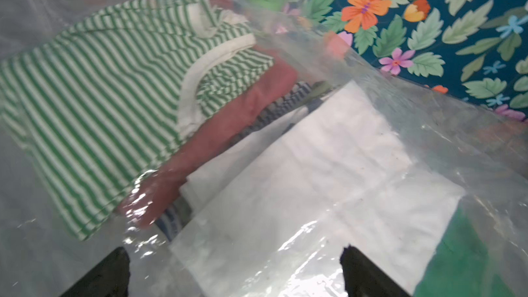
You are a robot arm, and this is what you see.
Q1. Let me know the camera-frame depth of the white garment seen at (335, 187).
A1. 19.5 centimetres from the camera.

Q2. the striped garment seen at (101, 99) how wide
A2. 16.7 centimetres or so.

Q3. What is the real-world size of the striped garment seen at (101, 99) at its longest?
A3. About 26.6 centimetres, I think.

